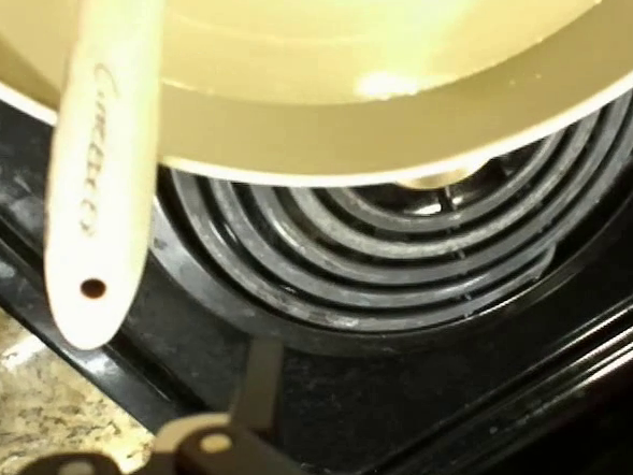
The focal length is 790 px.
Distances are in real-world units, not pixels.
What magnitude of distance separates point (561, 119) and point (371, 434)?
199 millimetres

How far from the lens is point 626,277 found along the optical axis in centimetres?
36.3

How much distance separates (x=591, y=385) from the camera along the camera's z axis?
370 mm

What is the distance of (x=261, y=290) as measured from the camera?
0.963ft

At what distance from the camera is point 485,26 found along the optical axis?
0.244 metres

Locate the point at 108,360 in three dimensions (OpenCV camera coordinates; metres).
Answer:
(-0.077, 0.046, 0.296)

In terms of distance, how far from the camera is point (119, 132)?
17.0cm

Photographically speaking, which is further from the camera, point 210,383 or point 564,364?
point 564,364

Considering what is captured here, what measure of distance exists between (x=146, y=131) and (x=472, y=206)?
0.159m

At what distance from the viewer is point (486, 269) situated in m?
0.321

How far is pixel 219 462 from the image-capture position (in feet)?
0.359

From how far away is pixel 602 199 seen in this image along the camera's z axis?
12.99 inches

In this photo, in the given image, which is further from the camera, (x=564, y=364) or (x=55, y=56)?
(x=564, y=364)

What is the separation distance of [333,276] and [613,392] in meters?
0.162

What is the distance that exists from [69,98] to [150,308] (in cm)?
14.3

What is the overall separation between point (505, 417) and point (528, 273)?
0.086 metres

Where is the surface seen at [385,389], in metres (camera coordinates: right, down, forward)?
(0.032, 0.070, 0.357)

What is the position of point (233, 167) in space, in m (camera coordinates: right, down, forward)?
(-0.021, -0.018, 0.202)

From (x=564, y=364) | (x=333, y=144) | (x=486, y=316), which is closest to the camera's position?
(x=333, y=144)

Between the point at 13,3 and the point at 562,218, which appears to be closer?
the point at 13,3

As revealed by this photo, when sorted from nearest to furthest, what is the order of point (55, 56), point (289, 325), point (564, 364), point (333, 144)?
point (55, 56) < point (333, 144) < point (289, 325) < point (564, 364)

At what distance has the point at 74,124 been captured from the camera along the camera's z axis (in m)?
0.168
